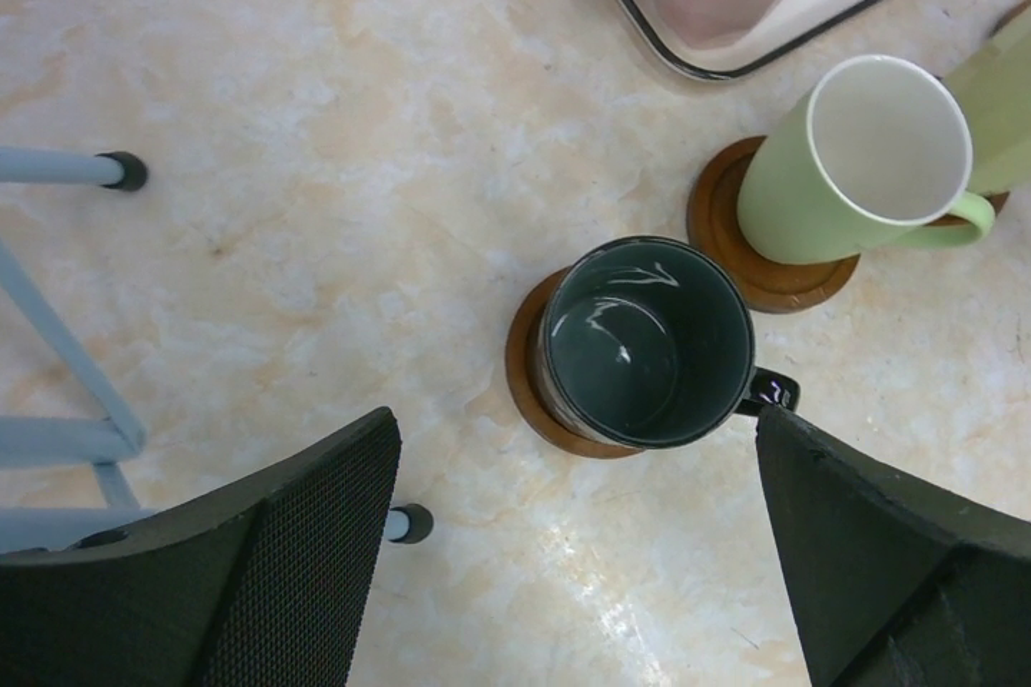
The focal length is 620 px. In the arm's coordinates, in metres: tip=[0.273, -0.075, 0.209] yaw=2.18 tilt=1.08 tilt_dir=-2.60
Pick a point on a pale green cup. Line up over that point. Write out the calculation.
Pale green cup: at (859, 168)
Spot straight below the gripper: (535, 452)
Offset right in the picture ~ 0.168 m
Offset up in the picture ~ 0.148 m
Picture right, in the arm's axes = (cos(yaw), sin(yaw)) = (cos(2.18), sin(2.18)) = (-0.572, 0.820)
Picture up, in the arm's axes = (-sin(yaw), cos(yaw)) = (-0.820, -0.572)
Move = offset right * picture right + offset up * picture up = 0.168 * (-0.572, 0.820) + 0.148 * (-0.820, -0.572) = (-0.217, 0.053) m
Target = tip + move = (0.273, -0.075) + (-0.217, 0.053) = (0.056, -0.022) m
Length of the move = sqrt((-0.217)**2 + 0.053**2) = 0.223 m
Lined up before the move (within 0.02 m)? 0.223 >= 0.02, so no
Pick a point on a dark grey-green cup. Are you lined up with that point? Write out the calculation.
Dark grey-green cup: at (645, 371)
Spot straight below the gripper: (535, 452)
Offset right in the picture ~ 0.059 m
Offset up in the picture ~ 0.045 m
Picture right, in the arm's axes = (cos(yaw), sin(yaw)) = (cos(2.18), sin(2.18)) = (-0.572, 0.820)
Picture up, in the arm's axes = (-sin(yaw), cos(yaw)) = (-0.820, -0.572)
Move = offset right * picture right + offset up * picture up = 0.059 * (-0.572, 0.820) + 0.045 * (-0.820, -0.572) = (-0.071, 0.023) m
Target = tip + move = (0.273, -0.075) + (-0.071, 0.023) = (0.202, -0.052) m
Length of the move = sqrt((-0.071)**2 + 0.023**2) = 0.075 m
Lined up (within 0.02 m)? 0.075 >= 0.02, so no
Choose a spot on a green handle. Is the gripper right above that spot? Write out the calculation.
Green handle: at (974, 208)
Spot straight below the gripper: (535, 452)
Offset right in the picture ~ 0.201 m
Offset up in the picture ~ 0.112 m
Picture right, in the arm's axes = (cos(yaw), sin(yaw)) = (cos(2.18), sin(2.18)) = (-0.572, 0.820)
Picture up, in the arm's axes = (-sin(yaw), cos(yaw)) = (-0.820, -0.572)
Move = offset right * picture right + offset up * picture up = 0.201 * (-0.572, 0.820) + 0.112 * (-0.820, -0.572) = (-0.207, 0.101) m
Target = tip + move = (0.273, -0.075) + (-0.207, 0.101) = (0.066, 0.026) m
Length of the move = sqrt((-0.207)**2 + 0.101**2) = 0.230 m
Lined up (within 0.02 m)? 0.230 >= 0.02, so no
